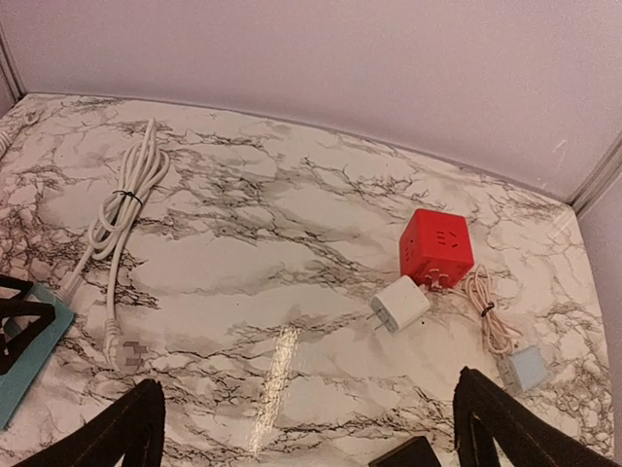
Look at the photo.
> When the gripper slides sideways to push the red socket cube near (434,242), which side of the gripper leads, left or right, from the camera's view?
right
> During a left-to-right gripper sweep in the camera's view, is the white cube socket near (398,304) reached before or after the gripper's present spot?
after
